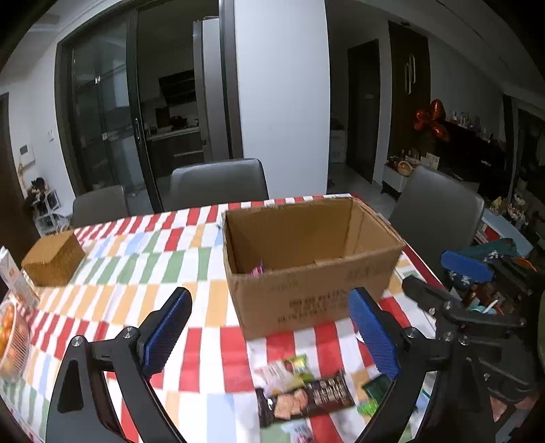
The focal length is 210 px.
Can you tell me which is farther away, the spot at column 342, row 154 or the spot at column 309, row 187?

the spot at column 342, row 154

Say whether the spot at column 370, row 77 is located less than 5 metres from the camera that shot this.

yep

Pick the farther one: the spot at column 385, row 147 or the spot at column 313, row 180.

the spot at column 385, row 147

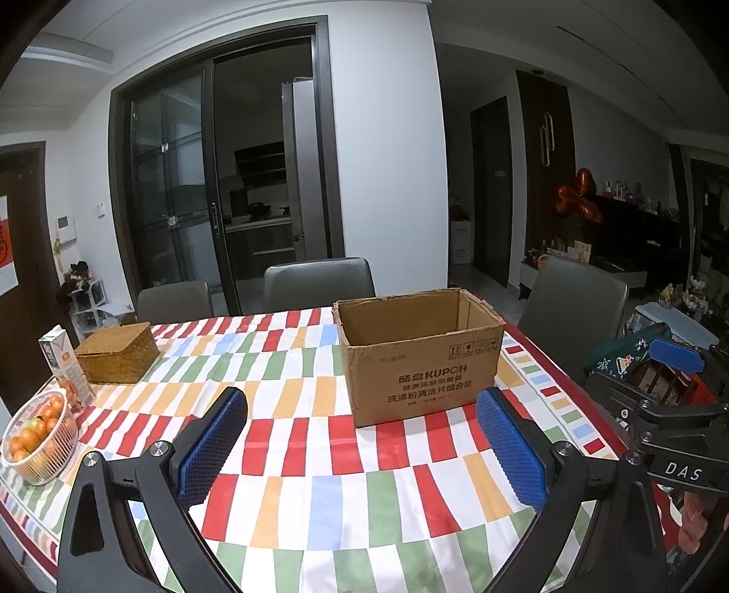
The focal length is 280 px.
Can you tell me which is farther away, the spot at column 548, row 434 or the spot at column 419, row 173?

the spot at column 419, row 173

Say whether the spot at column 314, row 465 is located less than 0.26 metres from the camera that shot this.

nope

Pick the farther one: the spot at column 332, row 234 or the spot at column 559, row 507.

the spot at column 332, row 234

